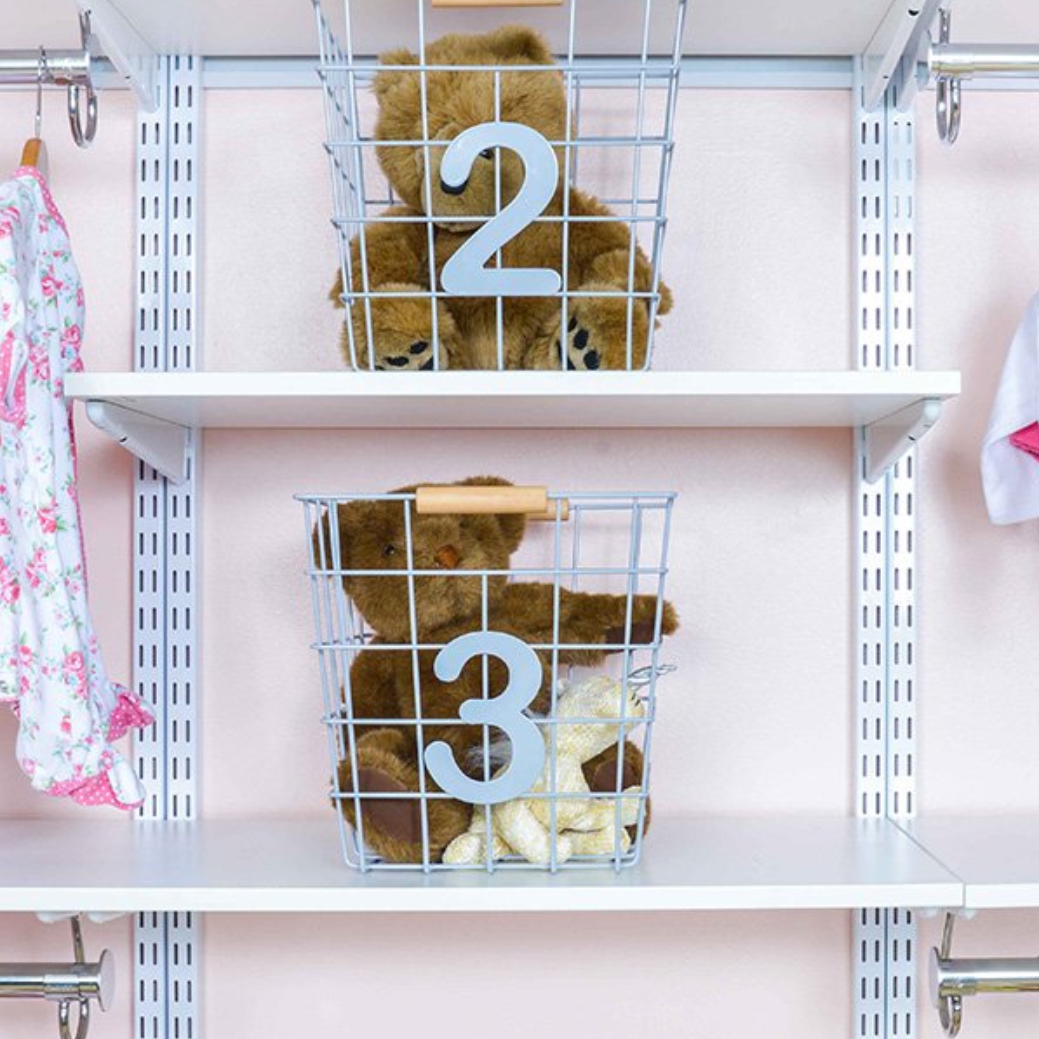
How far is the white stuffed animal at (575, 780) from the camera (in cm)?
130.6
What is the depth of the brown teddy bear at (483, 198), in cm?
128.7
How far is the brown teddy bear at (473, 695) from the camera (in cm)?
131.7
